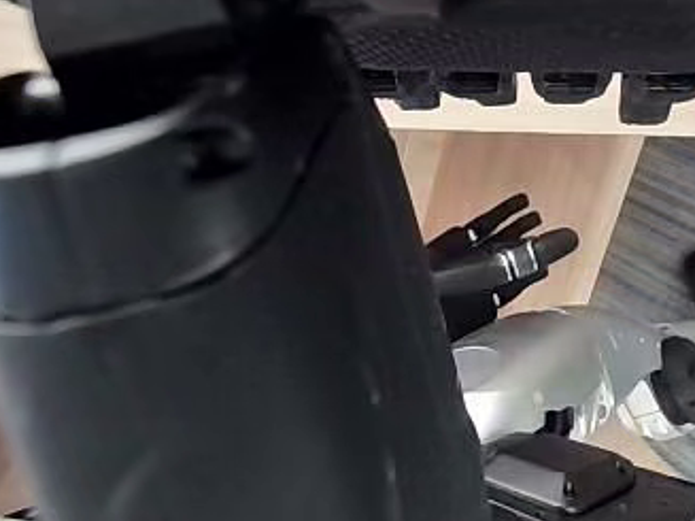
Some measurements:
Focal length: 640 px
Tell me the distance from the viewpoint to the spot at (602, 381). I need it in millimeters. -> about 412 mm
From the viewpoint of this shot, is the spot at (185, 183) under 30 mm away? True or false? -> false
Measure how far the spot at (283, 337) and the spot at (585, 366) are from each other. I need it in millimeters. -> about 396 mm
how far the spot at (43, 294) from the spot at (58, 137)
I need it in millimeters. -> about 11 mm
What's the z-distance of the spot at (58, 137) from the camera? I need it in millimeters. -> about 51 mm
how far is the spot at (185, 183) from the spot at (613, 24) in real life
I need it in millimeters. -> about 42 mm
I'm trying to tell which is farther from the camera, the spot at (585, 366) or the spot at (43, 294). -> the spot at (585, 366)
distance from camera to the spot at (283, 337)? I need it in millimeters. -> about 52 mm
